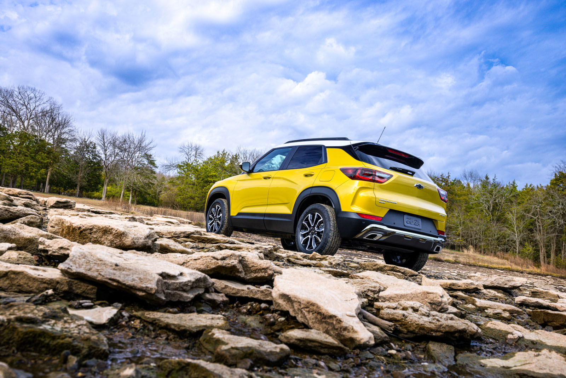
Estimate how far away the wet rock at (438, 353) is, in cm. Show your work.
Edge pixels: (426, 350), (454, 350)
Actual size ≈ 20.0 cm
Size in pixels = 454 - 426 = 28 px
Focal length ≈ 340 px
Depth = focal length * actual size / size in pixels = 340 * 20.0 / 28 = 242.9 cm
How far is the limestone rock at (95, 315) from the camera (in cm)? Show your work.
Edge pixels: (68, 311), (118, 311)
Actual size ≈ 29.6 cm
Size in pixels = 118 - 68 = 50 px
Depth = focal length * actual size / size in pixels = 340 * 29.6 / 50 = 201.3 cm
